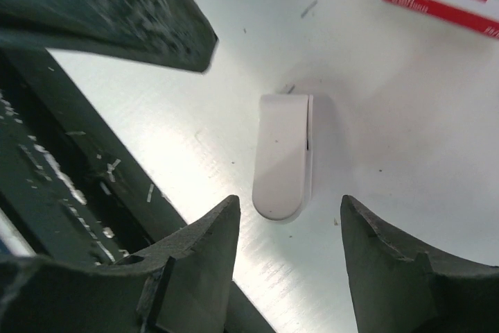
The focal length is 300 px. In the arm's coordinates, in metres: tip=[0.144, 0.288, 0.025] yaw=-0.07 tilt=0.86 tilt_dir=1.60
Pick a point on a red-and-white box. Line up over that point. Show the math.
Red-and-white box: at (492, 16)
Spot straight below the gripper: (289, 201)
Error right in the image: about 0.098 m
Error up in the image: about 0.090 m
Image right, in the arm's axes = (cos(yaw), sin(yaw)) = (cos(-0.07), sin(-0.07)) = (0.998, -0.070)
Image up, in the arm's axes = (-sin(yaw), cos(yaw)) = (0.070, 0.998)
Move = error right * image right + error up * image up = 0.098 * (0.998, -0.070) + 0.090 * (0.070, 0.998) = (0.104, 0.083) m
Goal = tip + move = (0.144, 0.288) + (0.104, 0.083) = (0.248, 0.371) m
Length of the move = sqrt(0.104^2 + 0.083^2) = 0.133 m
Lined up to begin with (within 0.02 m)? 0.133 >= 0.02, so no
